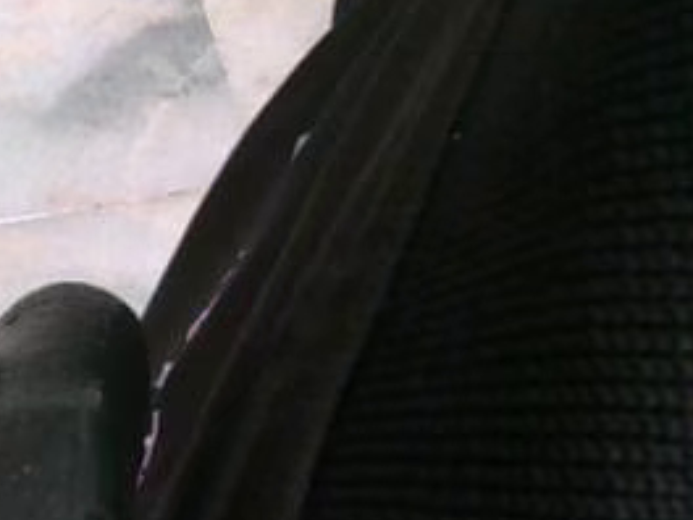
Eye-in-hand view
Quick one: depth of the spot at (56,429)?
6.9 cm
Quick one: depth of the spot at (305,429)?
6.4 cm
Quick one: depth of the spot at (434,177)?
6.7 cm
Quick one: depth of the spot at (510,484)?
5.7 cm
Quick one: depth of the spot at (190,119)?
92.1 cm
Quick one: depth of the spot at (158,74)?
92.7 cm
